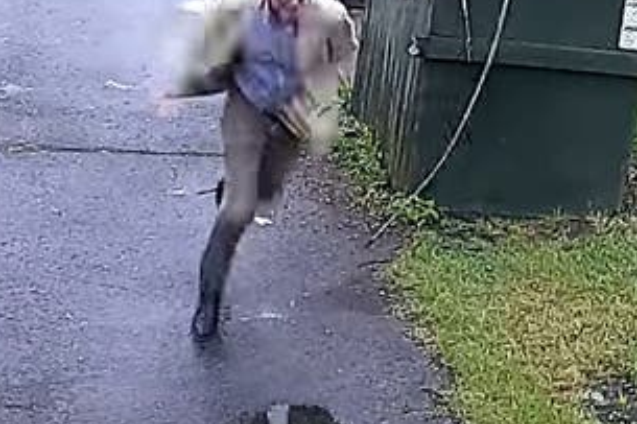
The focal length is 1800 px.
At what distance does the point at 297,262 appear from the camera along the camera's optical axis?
24.8 ft

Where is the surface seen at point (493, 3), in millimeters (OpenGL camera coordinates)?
(742, 883, -7606)

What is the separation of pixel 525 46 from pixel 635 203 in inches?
43.7

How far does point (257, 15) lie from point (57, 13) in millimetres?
5240

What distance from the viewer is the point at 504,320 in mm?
6990

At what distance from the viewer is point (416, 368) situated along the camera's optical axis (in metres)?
6.62

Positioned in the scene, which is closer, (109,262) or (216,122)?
(109,262)

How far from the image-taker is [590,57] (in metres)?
7.72

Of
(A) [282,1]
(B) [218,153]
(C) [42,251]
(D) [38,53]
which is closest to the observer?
(A) [282,1]

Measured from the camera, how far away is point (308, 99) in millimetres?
6527

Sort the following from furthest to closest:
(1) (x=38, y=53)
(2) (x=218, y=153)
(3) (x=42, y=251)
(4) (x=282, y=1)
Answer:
(1) (x=38, y=53) > (2) (x=218, y=153) > (3) (x=42, y=251) > (4) (x=282, y=1)

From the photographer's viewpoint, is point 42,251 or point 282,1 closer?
point 282,1

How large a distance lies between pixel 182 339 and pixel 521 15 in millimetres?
2088

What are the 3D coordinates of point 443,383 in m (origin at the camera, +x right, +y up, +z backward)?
(0.45, -0.62, -6.50)

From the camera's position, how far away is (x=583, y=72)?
7.77 metres

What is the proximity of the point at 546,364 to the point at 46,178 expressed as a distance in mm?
2859

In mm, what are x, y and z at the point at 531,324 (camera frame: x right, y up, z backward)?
(823, -436, -6977)

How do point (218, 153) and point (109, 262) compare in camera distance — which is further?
point (218, 153)

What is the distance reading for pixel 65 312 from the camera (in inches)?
274

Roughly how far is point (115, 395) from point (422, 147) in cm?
216

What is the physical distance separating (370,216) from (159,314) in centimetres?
140

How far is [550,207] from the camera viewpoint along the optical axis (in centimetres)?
805

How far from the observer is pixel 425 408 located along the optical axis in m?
6.32
